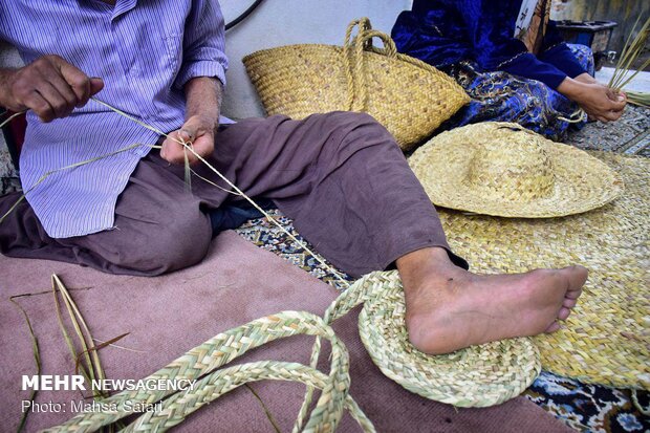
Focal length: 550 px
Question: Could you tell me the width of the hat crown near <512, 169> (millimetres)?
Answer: 152 mm

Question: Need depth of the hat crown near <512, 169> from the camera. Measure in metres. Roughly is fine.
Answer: 0.98 m

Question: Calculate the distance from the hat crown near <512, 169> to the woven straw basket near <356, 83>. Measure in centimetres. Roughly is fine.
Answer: 49 cm

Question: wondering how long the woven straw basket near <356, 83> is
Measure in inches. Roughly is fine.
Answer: 22 in

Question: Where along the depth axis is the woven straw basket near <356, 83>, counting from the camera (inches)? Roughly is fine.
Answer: 52 in

